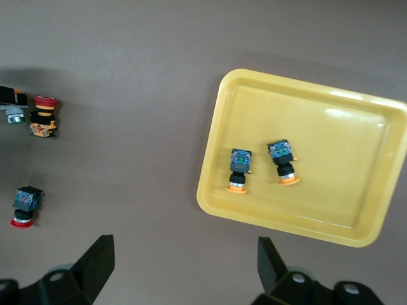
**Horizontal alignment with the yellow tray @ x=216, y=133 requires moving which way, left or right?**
Going by the photo, right.

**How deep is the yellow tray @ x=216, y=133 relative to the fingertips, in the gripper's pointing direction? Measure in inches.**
About 11.0 in along the axis.

